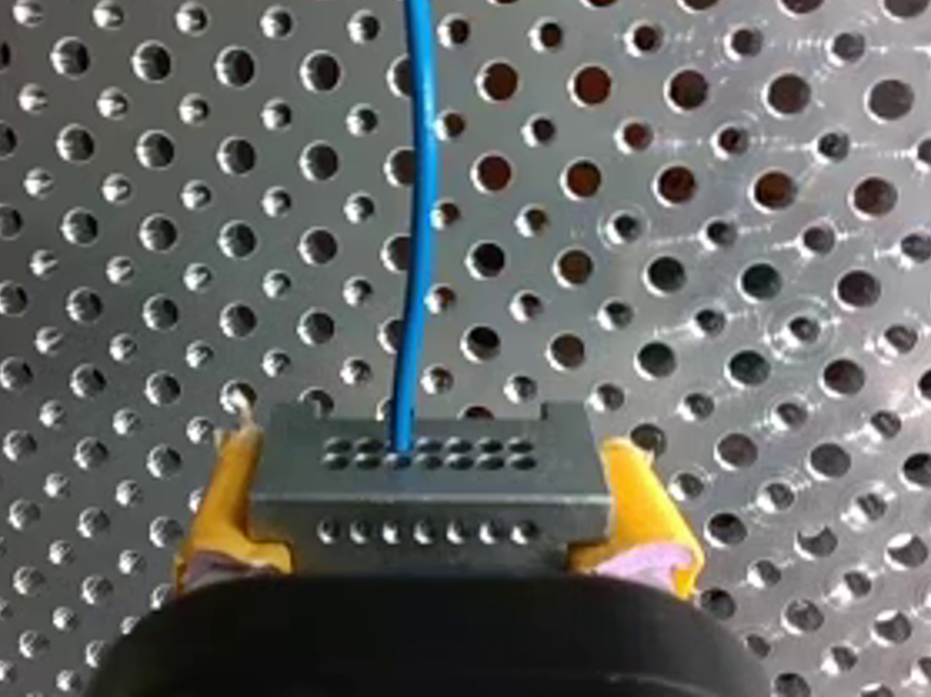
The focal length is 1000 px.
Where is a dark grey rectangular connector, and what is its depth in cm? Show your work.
Pixel: (472, 505)
Endpoints: (255, 488), (605, 488)
Apparent size = 605 - 255 = 350 px
Actual size: about 4.3 cm
Distance from the camera = focal length * actual size / apparent size = 1000 * 4.3 / 350 = 12.3 cm
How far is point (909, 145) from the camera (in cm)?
20.9
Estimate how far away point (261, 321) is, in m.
0.245
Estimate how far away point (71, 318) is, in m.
0.255
